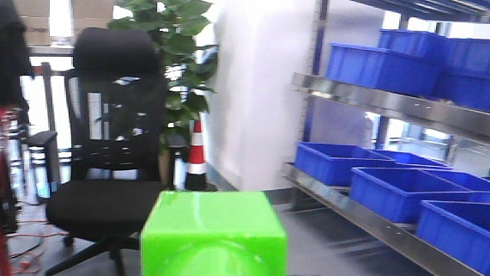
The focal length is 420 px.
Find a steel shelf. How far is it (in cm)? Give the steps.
Location: (387, 103)
Edges: (391, 118), (397, 94)
Size in the image = sqrt((397 - 391)**2 + (118 - 94)**2) = 25 px
True size ~ 10.2 cm
Distance = focal length * true size / size in the image = 420 * 10.2 / 25 = 171.4 cm
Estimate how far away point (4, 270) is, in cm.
159.5
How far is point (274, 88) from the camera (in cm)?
244.0
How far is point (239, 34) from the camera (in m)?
2.481
